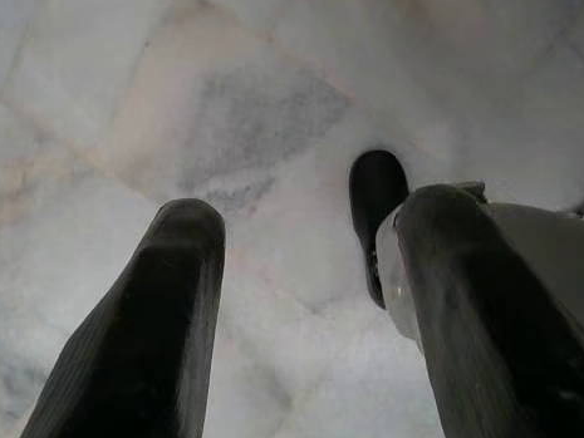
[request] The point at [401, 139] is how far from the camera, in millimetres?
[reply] 618 millimetres
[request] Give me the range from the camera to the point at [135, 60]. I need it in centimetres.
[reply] 62.7 centimetres
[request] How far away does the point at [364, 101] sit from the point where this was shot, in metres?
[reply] 0.614 metres
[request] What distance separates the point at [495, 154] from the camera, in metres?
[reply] 0.615 metres
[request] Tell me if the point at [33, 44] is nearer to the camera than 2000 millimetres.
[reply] yes
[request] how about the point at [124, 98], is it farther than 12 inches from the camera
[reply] yes
